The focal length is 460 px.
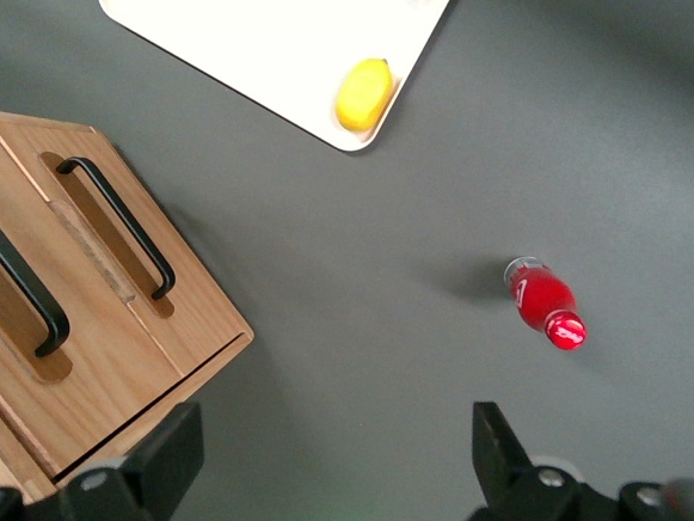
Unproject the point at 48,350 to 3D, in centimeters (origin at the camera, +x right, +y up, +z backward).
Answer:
(-21.0, -6.4, -33.0)

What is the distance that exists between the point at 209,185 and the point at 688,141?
1.802ft

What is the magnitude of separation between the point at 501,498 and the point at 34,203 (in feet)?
1.527

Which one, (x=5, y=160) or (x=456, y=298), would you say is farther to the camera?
(x=456, y=298)

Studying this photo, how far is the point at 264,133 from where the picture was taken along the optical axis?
1.825 feet

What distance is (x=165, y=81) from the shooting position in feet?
1.857

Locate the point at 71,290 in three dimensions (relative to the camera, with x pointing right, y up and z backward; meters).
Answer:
(-0.235, -0.026, -0.397)

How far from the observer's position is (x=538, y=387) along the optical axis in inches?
21.94

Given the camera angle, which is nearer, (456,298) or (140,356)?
(140,356)

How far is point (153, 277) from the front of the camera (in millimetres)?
493

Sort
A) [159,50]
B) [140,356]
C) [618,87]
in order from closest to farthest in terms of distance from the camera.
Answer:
1. [140,356]
2. [618,87]
3. [159,50]

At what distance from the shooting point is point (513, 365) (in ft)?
1.828

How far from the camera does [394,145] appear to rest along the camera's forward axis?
0.531 meters

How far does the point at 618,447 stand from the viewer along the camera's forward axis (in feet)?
1.816

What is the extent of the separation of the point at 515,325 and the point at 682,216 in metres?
0.217

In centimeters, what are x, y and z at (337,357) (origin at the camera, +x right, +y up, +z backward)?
(-1.2, -12.6, -59.8)

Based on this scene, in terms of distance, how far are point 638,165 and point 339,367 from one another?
423 mm

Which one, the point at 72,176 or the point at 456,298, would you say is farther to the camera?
the point at 456,298

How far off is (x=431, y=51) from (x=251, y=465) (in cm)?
58.9

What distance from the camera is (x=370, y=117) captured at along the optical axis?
1.607ft

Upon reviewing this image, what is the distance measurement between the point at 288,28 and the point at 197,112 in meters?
0.151

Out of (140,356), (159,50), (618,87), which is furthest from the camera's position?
(159,50)

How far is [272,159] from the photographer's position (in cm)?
56.1
